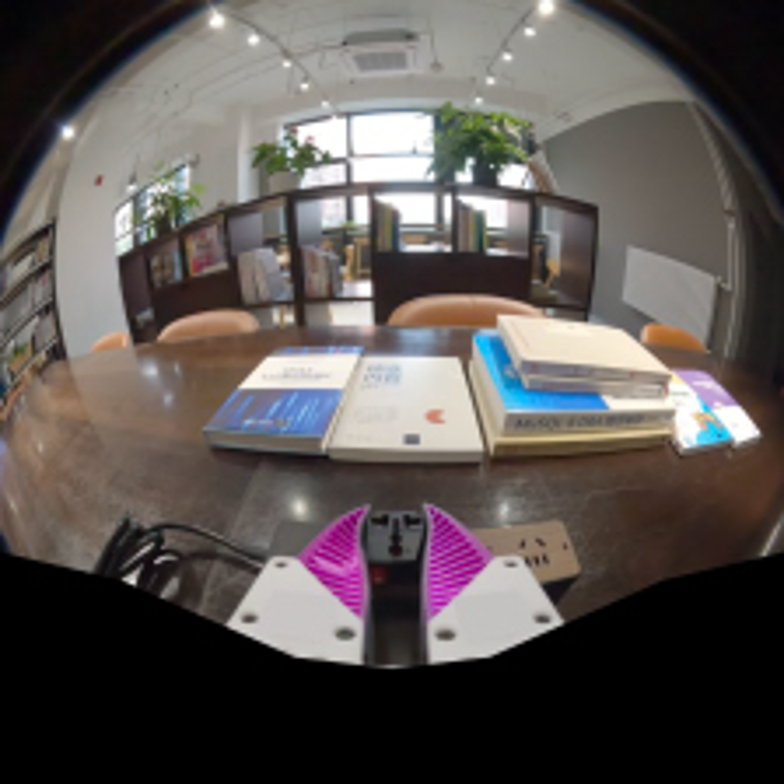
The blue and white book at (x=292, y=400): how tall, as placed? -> 0.033 metres
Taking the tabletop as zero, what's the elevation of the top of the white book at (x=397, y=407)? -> 0.021 metres
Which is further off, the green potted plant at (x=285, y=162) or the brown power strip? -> The green potted plant
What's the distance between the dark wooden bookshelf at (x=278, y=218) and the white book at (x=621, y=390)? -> 6.107 metres
